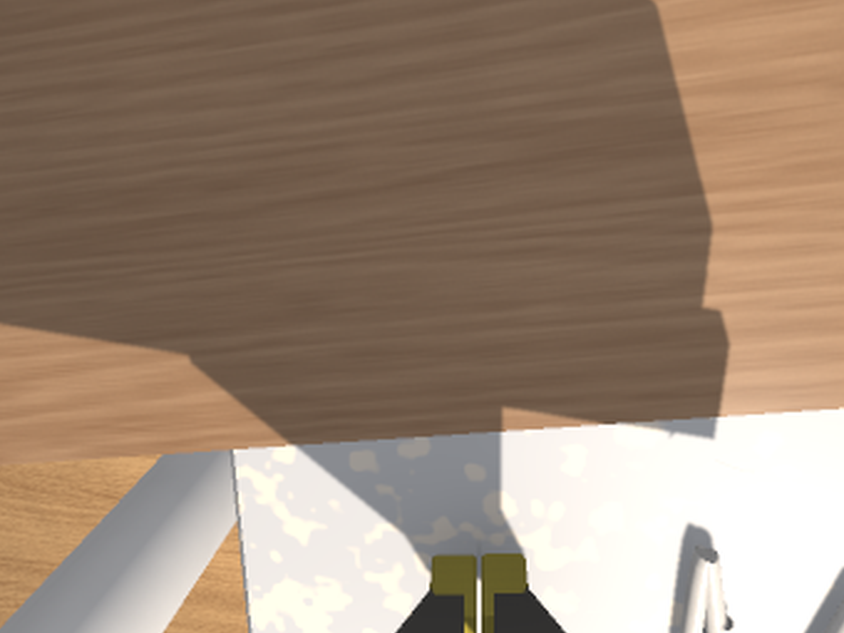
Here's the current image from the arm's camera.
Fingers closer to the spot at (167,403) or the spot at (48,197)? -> The nearer one: the spot at (167,403).
